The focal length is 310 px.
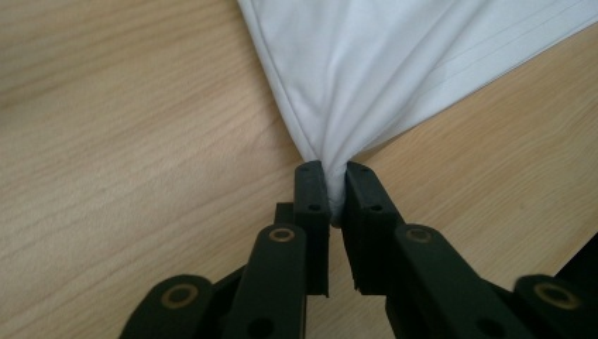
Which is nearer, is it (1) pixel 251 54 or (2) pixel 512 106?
(1) pixel 251 54

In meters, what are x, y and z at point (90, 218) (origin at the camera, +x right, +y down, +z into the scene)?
(-0.077, 0.018, 0.112)

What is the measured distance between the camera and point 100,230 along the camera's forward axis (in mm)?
112

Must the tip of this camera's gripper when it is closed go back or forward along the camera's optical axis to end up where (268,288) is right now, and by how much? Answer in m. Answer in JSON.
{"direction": "back", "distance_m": 0.057}

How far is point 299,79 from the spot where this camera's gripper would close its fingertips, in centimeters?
4.3

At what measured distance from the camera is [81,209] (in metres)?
0.11

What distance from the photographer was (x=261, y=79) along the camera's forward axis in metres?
0.14

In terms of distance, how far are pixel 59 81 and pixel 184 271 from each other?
0.09m

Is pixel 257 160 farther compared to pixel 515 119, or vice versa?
pixel 515 119

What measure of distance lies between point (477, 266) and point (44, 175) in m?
0.19

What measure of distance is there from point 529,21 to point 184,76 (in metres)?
0.20

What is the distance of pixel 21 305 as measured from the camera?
10.3 cm

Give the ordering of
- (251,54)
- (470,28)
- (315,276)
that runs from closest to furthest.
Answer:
1. (315,276)
2. (251,54)
3. (470,28)

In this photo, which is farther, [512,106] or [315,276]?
[512,106]

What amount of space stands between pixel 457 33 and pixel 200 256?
0.17 m

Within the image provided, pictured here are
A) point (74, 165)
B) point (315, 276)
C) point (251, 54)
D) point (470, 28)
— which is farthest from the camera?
point (470, 28)

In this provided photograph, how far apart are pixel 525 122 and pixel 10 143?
0.794 ft

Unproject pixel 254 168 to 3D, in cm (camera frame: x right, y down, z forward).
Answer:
(-1.9, 0.0, 13.0)

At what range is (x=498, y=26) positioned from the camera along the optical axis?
0.18 metres

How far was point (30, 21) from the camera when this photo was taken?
0.391 ft

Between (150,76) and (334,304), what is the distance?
0.12 metres

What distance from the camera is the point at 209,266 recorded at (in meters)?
0.12

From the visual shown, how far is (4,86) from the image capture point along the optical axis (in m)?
0.11

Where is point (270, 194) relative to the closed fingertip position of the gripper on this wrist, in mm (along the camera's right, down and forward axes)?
(-22, 3, 16)

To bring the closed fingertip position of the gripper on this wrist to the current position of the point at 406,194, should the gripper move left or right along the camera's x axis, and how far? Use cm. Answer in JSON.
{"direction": "right", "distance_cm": 4.2}

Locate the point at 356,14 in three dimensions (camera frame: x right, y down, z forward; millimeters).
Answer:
(26, -70, 138)

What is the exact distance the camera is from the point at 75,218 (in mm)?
111
